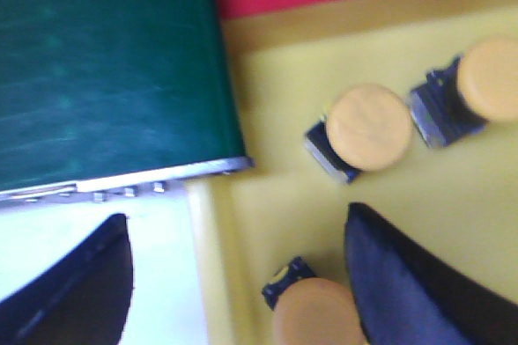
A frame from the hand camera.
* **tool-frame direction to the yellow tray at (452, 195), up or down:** Down.
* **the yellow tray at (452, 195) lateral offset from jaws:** Right 12.8 cm.
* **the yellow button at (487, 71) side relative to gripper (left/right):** Right.
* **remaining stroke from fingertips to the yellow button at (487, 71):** 9.4 cm.
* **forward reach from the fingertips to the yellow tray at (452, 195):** 12.7 cm.
